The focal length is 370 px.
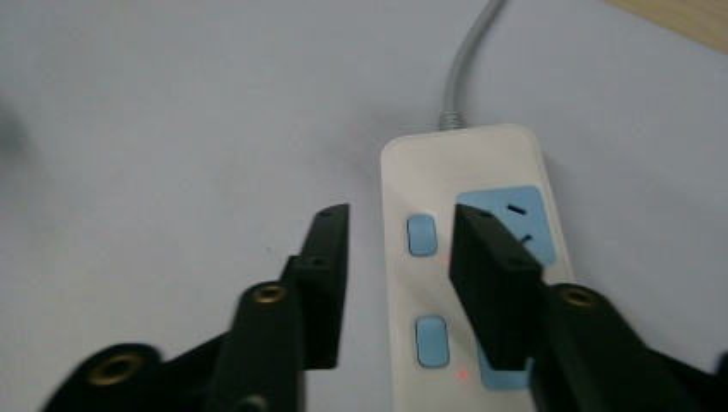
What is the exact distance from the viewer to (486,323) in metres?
0.079

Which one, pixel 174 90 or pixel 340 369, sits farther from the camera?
pixel 174 90

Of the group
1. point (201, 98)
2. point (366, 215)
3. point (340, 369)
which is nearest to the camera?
point (340, 369)

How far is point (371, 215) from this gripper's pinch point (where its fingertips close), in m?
0.080

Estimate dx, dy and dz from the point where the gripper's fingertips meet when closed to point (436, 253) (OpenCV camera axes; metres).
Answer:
(0.021, 0.012, 0.037)

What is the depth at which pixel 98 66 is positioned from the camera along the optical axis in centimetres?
28.5

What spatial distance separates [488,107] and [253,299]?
0.591ft

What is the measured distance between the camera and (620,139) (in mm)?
185

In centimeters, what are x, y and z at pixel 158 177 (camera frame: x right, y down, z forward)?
(-12.6, -1.7, 23.0)

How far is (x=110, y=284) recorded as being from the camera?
0.205 m

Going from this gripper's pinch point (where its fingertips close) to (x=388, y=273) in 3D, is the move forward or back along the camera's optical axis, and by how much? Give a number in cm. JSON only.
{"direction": "forward", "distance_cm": 3.8}

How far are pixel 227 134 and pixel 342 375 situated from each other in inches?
6.19

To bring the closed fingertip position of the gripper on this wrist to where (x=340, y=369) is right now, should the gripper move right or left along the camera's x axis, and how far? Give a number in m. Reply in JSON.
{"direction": "left", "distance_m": 0.019}

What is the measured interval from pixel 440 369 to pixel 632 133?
15.3 cm

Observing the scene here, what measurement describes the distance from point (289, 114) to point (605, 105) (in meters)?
0.176

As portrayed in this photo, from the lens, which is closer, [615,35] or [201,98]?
[615,35]

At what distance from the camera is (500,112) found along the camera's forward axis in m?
0.204

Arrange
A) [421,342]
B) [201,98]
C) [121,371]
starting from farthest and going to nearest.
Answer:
1. [201,98]
2. [421,342]
3. [121,371]

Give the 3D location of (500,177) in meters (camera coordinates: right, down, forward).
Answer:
(0.058, -0.012, 0.158)

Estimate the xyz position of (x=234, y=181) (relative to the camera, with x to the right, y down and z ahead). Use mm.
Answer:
(-75, -14, 217)

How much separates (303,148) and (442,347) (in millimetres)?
135

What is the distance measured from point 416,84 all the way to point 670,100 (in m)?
0.130

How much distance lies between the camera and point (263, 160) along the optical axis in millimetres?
220

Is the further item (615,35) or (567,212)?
(615,35)

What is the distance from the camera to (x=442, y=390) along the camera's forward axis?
13.0cm

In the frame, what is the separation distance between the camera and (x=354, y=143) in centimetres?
21.2

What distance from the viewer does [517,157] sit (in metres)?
0.161
